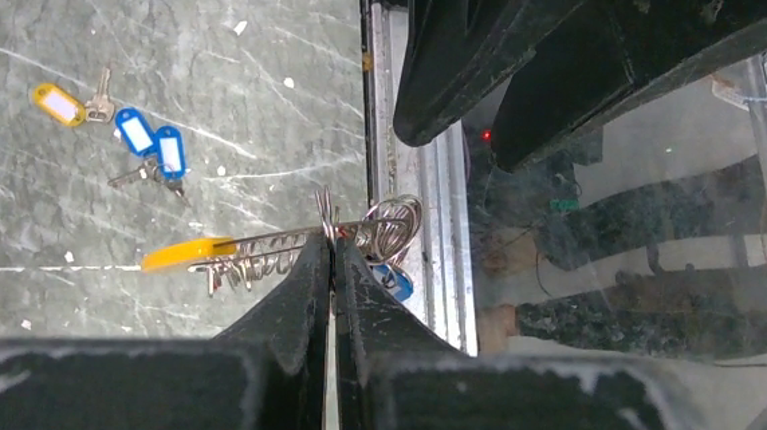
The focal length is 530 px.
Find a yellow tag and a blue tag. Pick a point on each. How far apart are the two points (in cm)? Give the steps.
Yellow tag: at (47, 95), depth ≈ 44.7 cm
Blue tag: at (169, 138), depth ≈ 45.9 cm
Difference across the image ≈ 10.8 cm
Depth difference = 45.9 − 44.7 = 1.2 cm
Straight-line distance = √(difference across the image² + depth difference²) = √(10.8² + 1.2²) = 10.9 cm
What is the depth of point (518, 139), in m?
0.16
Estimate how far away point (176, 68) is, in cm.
47.9
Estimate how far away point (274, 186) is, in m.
0.47
